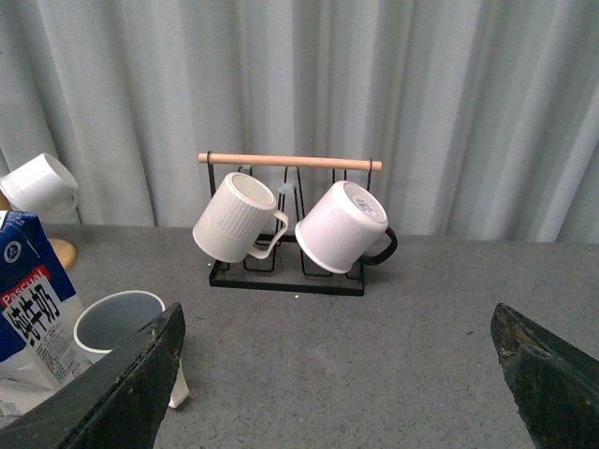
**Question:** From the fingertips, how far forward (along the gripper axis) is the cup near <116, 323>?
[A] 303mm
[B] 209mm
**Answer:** B

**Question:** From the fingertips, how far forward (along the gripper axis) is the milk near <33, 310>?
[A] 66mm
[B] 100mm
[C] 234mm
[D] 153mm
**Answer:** D

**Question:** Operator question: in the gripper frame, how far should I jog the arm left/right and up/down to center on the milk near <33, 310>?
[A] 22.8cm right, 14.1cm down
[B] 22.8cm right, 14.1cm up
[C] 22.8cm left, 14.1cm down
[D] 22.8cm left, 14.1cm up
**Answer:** C

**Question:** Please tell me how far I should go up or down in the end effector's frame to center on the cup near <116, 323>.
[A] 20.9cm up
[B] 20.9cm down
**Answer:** B

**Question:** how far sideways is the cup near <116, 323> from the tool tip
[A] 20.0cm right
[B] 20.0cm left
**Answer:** B

